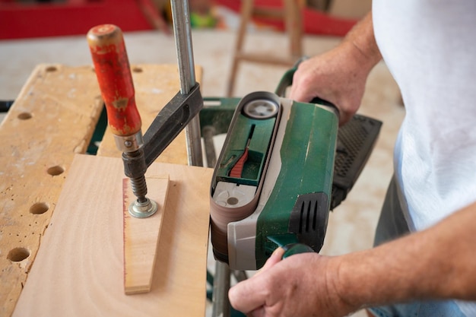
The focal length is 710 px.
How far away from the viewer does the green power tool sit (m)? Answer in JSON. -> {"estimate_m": 0.982}
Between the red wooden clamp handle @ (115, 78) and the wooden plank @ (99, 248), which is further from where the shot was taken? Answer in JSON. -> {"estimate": "wooden plank"}
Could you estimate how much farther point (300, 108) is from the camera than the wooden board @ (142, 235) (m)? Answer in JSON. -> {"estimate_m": 0.170}
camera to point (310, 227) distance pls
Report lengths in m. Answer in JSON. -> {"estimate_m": 0.947}
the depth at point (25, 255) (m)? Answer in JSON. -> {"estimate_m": 0.949}
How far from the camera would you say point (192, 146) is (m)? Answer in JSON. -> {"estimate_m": 1.044}
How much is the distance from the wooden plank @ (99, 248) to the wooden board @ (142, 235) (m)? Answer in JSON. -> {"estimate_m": 0.059}
